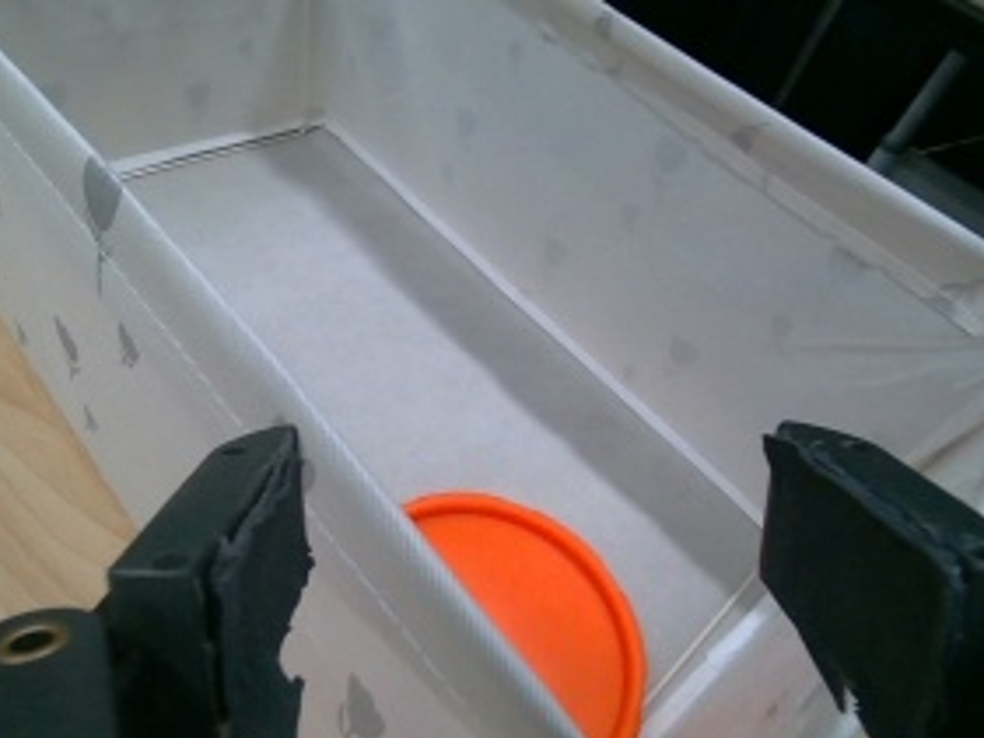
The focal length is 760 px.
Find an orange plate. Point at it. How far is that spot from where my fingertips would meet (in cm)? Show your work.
Where the fingertips would meet: pixel (531, 463), depth ≈ 11.2 cm
Orange plate: pixel (530, 571), depth ≈ 36.8 cm
Forward = object depth − fingertip depth = 36.8 − 11.2 = 25.6 cm
Right of the fingertips ≈ 2.0 cm
Down from the fingertips ≈ 6.7 cm
Total distance = √(forward² + right² + down²) = √(25.6² + 2.0² + 6.7²) = 26.5 cm
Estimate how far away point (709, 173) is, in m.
0.372
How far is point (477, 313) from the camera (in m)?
0.484
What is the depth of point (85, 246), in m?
0.218
